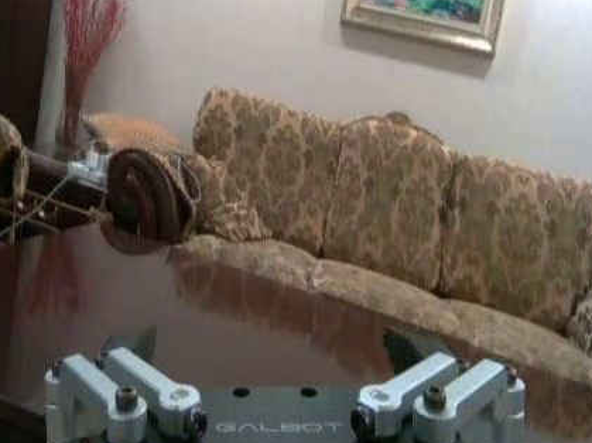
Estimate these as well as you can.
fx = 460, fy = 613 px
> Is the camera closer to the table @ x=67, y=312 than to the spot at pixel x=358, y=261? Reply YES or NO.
YES
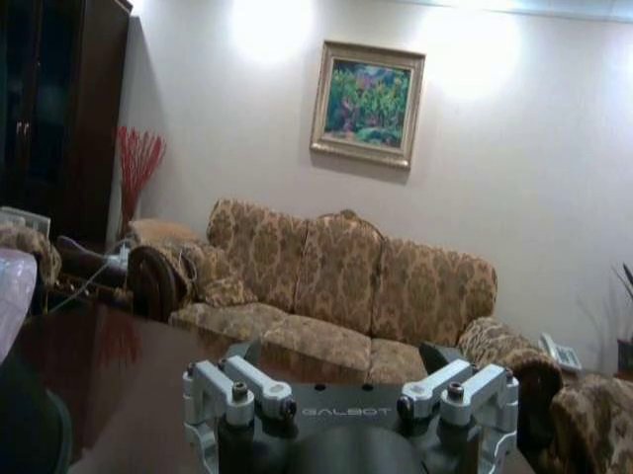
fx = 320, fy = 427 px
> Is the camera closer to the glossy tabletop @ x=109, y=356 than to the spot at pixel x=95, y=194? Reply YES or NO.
YES
